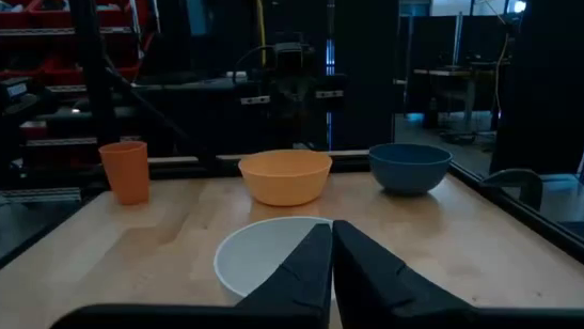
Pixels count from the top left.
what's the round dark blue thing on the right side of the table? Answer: It's a dark blue bowl.
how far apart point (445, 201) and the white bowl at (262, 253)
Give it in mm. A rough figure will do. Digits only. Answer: 395
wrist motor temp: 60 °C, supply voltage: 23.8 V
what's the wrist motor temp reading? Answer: 60 °C
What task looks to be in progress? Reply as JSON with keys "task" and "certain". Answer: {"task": "tabletop manipulation of dishes, possibly picking up or placing the white one near the gripper", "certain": false}
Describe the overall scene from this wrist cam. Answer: A light wooden tabletop holds several pieces of tableware, with black gripper fingers reaching in from the bottom of the frame. Behind the table is a dim workspace with dark equipment, red bins on shelving at the left and a brighter area at the right.
